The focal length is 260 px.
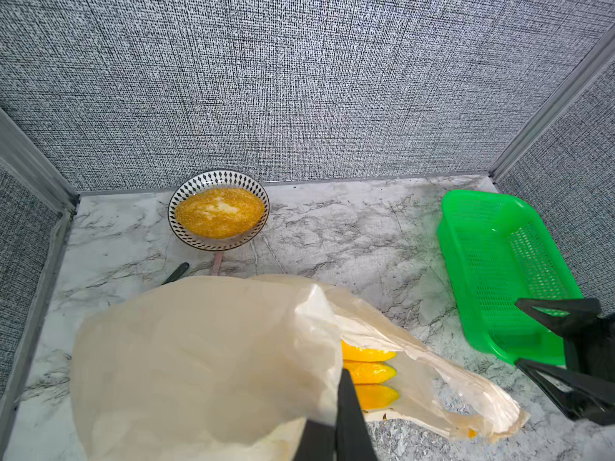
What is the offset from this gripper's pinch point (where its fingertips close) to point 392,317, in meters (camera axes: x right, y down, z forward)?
(0.171, 0.120, 0.429)

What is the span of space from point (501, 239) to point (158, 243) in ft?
2.75

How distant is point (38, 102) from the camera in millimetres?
482

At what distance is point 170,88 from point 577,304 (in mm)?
693

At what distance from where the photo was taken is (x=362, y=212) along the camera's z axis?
0.66 m

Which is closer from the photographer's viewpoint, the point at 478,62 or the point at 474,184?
the point at 478,62

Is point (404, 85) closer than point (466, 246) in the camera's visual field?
Yes

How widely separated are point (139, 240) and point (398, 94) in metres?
0.62

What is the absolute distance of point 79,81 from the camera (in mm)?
467

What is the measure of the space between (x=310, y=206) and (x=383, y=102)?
0.28 metres

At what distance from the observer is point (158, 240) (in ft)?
1.83

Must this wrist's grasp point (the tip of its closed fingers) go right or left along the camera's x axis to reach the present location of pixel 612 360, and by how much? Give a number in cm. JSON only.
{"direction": "right", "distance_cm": 29.7}

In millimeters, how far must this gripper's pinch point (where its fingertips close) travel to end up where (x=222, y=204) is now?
491

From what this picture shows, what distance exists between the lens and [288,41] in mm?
463

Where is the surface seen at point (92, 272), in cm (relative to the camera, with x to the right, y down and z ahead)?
(-39.3, 7.3, 51.3)

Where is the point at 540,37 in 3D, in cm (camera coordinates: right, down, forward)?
(49.4, -38.4, 50.7)

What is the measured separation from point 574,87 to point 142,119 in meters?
0.99

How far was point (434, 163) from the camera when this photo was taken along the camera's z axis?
2.480 ft

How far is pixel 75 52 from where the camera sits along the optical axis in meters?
0.44

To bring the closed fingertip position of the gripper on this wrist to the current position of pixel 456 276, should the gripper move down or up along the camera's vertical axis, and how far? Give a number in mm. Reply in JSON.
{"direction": "down", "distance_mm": 43}

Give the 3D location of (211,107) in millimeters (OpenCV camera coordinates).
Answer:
(-187, -228, 535)

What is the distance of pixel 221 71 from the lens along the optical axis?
48.6cm

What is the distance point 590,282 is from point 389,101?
0.68 m

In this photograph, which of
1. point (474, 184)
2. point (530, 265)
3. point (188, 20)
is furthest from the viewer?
point (474, 184)

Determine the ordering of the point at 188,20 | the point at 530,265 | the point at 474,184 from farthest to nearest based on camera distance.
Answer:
1. the point at 474,184
2. the point at 530,265
3. the point at 188,20

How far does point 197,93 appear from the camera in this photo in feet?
1.67
